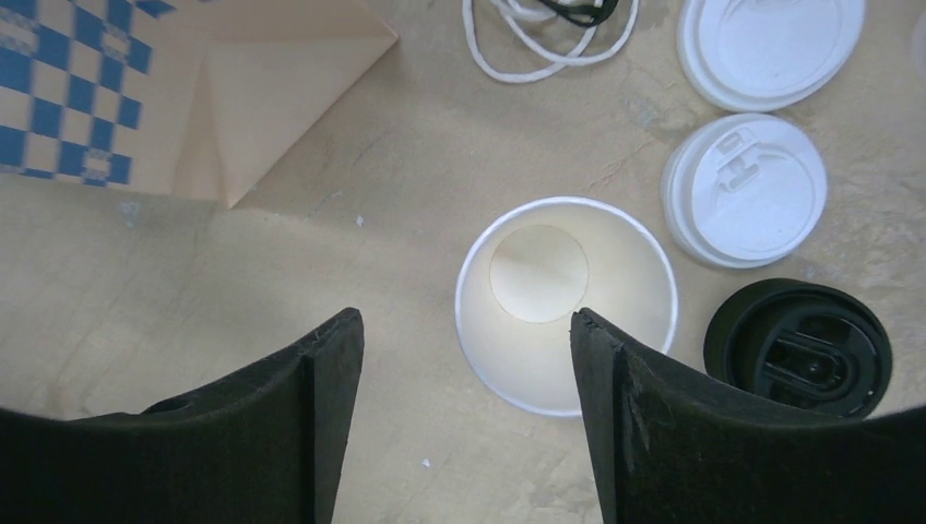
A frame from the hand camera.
sideways move to the white paper cup seen at <564, 257> (cm): right by 5.9
the white paper cup seen at <564, 257> depth along approach from the jaw tips (cm): 10.8
